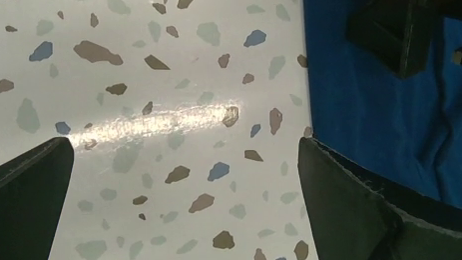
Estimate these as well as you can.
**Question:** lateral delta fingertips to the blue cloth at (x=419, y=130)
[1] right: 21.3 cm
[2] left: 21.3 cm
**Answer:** 1

